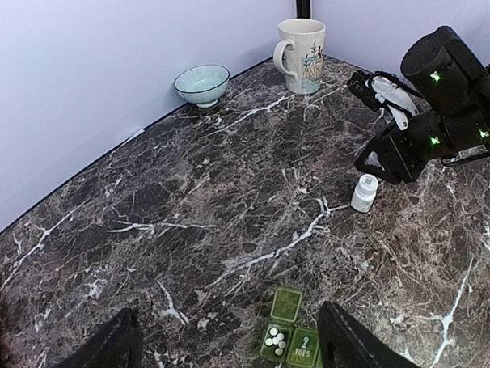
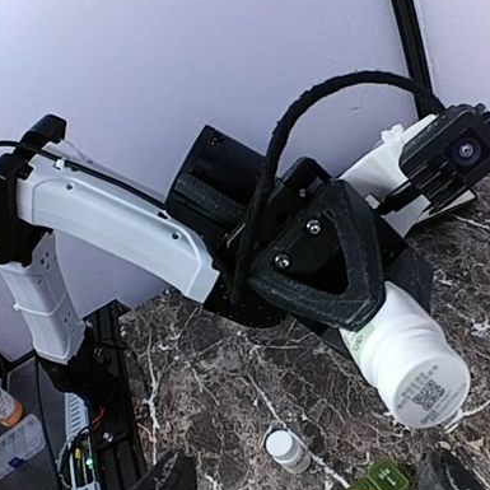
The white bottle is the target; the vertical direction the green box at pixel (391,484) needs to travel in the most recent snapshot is up.
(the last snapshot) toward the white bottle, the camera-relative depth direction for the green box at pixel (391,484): closer
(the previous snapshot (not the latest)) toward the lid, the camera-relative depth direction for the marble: closer
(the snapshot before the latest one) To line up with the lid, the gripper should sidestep right.
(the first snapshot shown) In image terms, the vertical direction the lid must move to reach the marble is up.
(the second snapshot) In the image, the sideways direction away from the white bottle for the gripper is left.
